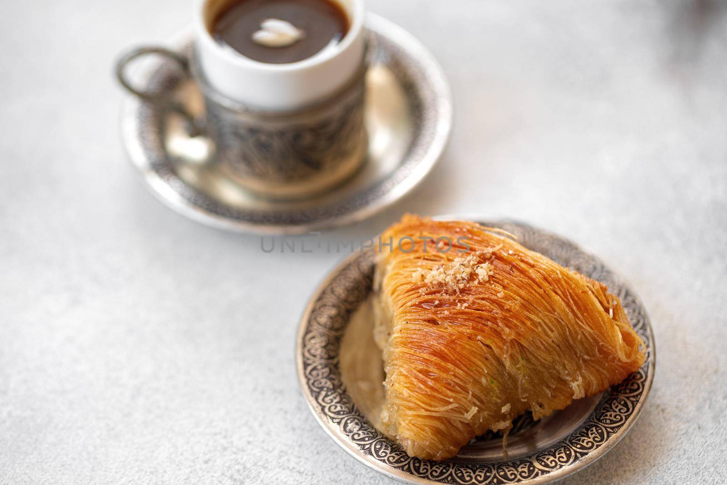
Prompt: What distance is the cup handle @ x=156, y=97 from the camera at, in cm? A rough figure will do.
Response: That's 40 centimetres.

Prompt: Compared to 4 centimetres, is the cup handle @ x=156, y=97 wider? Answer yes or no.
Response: No.

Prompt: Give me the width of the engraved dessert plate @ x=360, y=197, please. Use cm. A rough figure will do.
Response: I'd say 12 centimetres.

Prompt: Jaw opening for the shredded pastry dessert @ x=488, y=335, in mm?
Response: About 79 millimetres, judging by the image.

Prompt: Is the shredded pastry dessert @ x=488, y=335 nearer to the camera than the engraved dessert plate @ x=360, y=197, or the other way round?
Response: The shredded pastry dessert sits closer.

